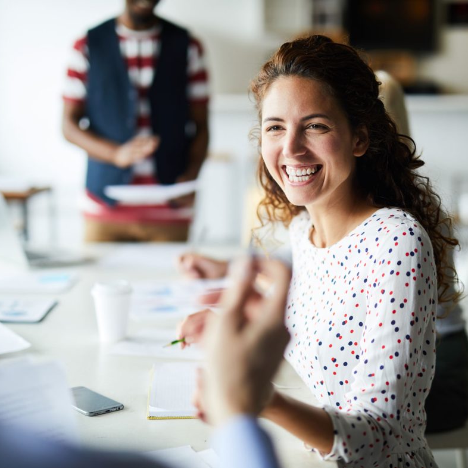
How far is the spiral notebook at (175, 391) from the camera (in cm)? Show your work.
Edge pixels: (172, 362), (172, 419)
Real size: about 9.0 cm
Size in the image = 419 - 362 = 57 px
Focal length: about 670 px
Depth = focal length * real size / size in the image = 670 * 9.0 / 57 = 105.8 cm
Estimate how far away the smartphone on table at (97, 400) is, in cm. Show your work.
Edge pixels: (71, 388), (121, 410)
Real size: about 8.1 cm
Size in the image = sqrt((121 - 71)^2 + (410 - 388)^2) = 55 px
Depth = focal length * real size / size in the image = 670 * 8.1 / 55 = 98.7 cm
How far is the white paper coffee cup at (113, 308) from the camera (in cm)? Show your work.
Edge pixels: (109, 282), (115, 342)
Real size: about 12.0 cm
Size in the image = sqrt((115 - 109)^2 + (342 - 282)^2) = 60 px
Depth = focal length * real size / size in the image = 670 * 12.0 / 60 = 134.0 cm
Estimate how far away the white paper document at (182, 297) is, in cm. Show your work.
Edge pixels: (132, 288), (223, 285)
Real size: about 22.1 cm
Size in the image = sqrt((223 - 132)^2 + (288 - 285)^2) = 91 px
Depth = focal length * real size / size in the image = 670 * 22.1 / 91 = 162.7 cm
